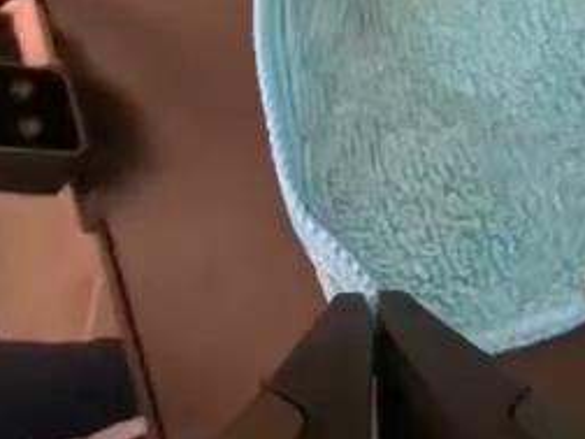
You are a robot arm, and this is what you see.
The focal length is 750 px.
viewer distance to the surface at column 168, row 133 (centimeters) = 27.2
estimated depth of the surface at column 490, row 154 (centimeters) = 17.2
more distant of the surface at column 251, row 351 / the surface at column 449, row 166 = surface at column 251, row 351
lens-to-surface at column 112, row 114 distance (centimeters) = 29.5
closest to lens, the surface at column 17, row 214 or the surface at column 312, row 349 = surface at column 312, row 349
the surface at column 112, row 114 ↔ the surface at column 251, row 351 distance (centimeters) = 11.6
